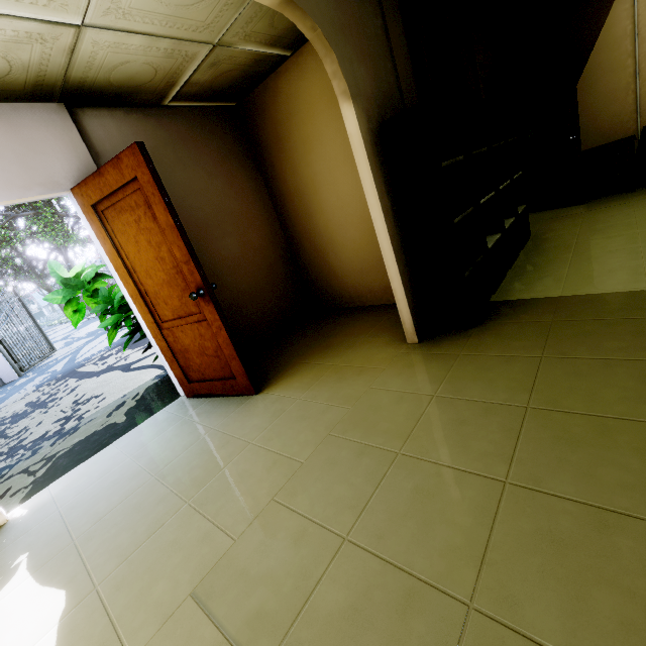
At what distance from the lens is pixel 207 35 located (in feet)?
8.22

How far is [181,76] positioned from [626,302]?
403cm

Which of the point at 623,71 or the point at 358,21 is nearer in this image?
the point at 358,21

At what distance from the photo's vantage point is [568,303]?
8.14 feet

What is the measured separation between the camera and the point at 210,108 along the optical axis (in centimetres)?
369

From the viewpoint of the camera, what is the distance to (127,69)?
100 inches

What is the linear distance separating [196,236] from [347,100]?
2128mm

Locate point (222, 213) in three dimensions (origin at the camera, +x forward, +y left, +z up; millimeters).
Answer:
(3760, 1169, 1275)

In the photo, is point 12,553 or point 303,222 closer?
point 12,553

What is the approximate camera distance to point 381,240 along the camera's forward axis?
8.16 ft

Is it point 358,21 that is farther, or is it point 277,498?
point 358,21

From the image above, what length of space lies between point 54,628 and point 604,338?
3210mm

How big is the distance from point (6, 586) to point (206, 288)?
2.05 meters

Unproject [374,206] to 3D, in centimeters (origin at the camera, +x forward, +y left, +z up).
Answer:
(239, -38, 86)

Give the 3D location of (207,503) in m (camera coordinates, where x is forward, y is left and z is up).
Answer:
(1.83, 0.65, -1.02)

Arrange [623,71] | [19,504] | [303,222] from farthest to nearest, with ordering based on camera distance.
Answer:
[623,71], [303,222], [19,504]

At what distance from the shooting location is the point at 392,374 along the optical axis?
2402 millimetres

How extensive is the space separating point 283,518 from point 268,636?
0.46 m

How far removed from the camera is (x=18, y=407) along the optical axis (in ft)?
22.9

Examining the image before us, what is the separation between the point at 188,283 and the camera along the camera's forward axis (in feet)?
8.62

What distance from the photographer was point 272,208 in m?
4.29

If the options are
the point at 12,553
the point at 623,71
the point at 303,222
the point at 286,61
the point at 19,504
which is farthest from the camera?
the point at 623,71

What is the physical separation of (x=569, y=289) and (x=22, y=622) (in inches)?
158
